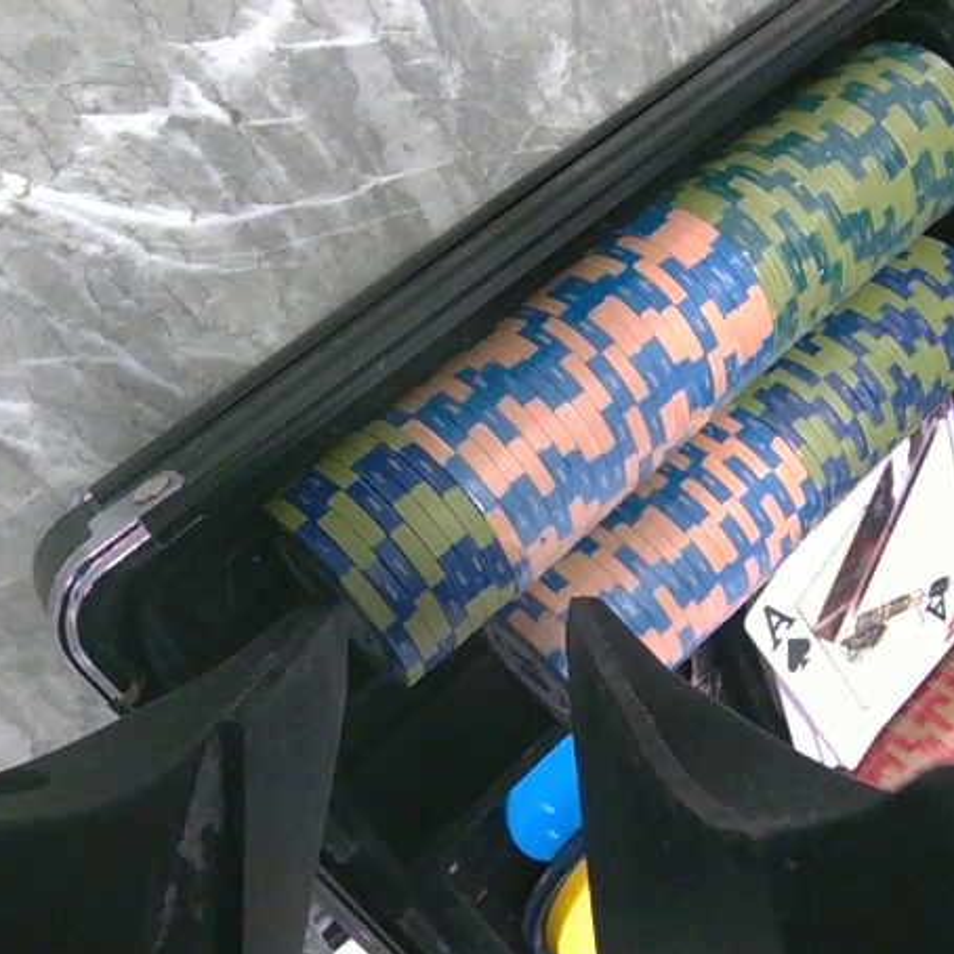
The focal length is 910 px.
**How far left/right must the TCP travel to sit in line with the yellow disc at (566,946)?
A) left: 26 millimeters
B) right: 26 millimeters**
B)

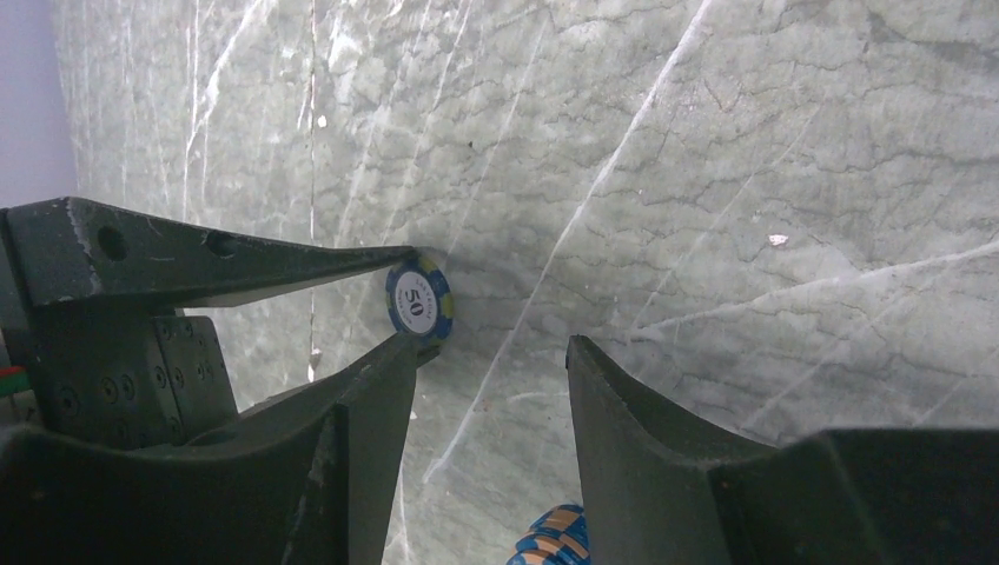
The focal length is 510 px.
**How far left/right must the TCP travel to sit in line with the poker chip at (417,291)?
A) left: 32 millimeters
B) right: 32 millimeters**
A)

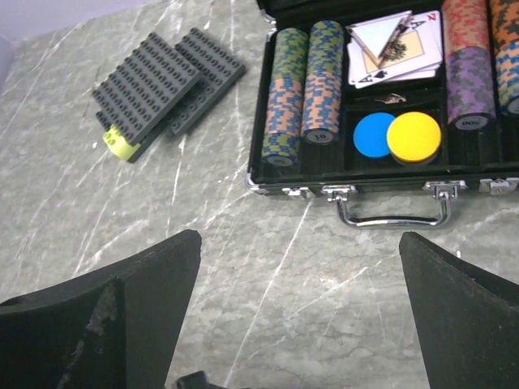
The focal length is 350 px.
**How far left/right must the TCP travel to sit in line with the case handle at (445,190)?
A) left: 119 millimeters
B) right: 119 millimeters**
B)

